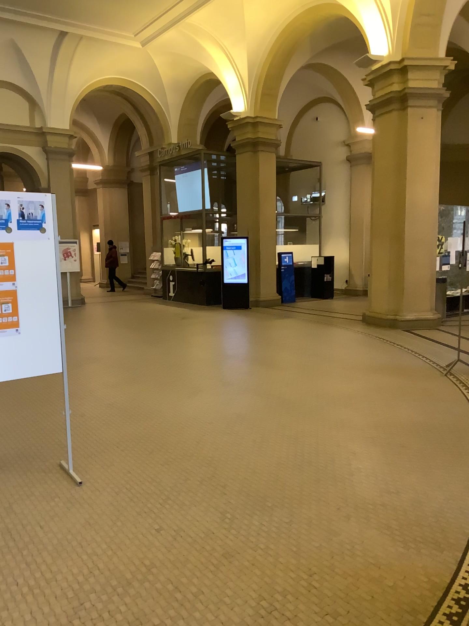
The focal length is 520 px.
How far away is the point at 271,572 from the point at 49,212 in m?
2.54

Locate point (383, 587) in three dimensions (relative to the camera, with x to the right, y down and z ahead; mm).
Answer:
(689, 1289, 2377)

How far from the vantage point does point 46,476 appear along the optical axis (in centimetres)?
354

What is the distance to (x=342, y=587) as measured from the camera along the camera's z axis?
238 cm

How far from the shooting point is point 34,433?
4.30m

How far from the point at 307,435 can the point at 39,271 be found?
2.44 meters

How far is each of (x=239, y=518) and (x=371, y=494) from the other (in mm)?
873

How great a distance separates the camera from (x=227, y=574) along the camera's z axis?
247 cm

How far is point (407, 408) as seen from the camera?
4816 millimetres

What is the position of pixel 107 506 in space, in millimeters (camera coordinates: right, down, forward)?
(-765, 1213, 3139)

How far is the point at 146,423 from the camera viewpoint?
15.1 ft

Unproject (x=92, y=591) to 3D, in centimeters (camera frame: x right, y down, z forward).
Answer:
(-64, 130, 237)

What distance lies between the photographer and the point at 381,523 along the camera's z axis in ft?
9.53

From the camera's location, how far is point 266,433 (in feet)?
14.2

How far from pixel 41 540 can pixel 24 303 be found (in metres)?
1.44

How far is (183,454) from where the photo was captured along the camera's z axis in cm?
391
